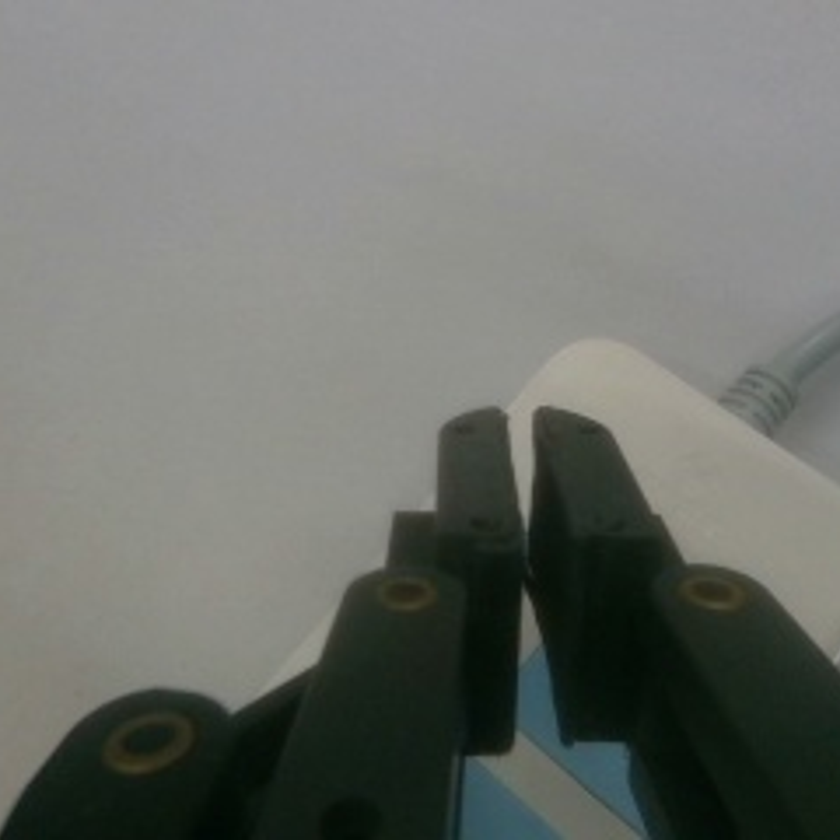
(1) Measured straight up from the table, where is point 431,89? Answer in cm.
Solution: Its height is 0.0 cm.
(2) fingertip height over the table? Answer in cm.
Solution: The tips are 5.6 cm up.
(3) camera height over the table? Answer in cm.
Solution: The camera is at 16.4 cm.
